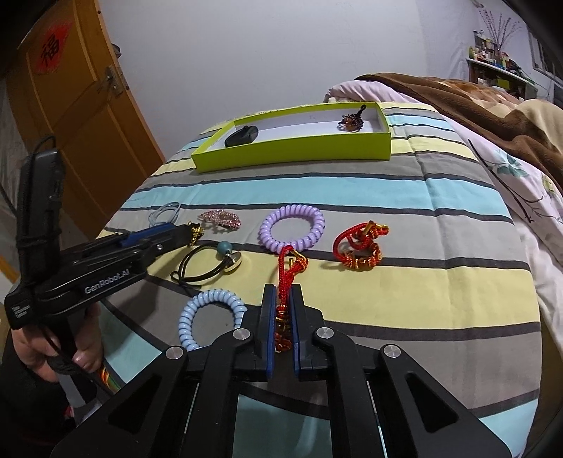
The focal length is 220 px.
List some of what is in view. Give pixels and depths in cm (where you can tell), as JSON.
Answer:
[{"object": "striped bed cover", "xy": [405, 282], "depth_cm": 12.3}, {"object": "lilac spiral hair tie", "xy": [292, 229]}, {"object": "red knotted cord bracelet", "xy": [287, 268]}, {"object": "pale blue spiral hair tie", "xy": [208, 314]}]

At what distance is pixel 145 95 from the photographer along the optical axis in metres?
0.93

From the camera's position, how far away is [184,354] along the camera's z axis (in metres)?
0.06

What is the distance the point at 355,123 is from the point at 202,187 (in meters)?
0.24

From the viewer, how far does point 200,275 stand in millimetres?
166

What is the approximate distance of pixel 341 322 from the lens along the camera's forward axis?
119mm

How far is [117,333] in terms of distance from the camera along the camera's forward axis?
0.478 feet

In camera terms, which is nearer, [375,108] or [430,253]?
[430,253]

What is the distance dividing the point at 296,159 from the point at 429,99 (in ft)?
1.74

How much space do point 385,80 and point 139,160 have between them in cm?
117.3

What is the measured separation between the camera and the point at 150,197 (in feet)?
1.05

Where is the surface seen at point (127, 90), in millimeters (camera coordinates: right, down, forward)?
(-729, -700, 657)

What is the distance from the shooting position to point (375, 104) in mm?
284

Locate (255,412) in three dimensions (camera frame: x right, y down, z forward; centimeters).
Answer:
(-1.4, 9.7, 9.1)

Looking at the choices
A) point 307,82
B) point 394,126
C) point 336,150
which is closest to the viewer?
point 336,150

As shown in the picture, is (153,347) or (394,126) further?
(394,126)

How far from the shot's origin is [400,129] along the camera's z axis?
10.29 inches

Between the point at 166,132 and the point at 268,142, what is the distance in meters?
1.29
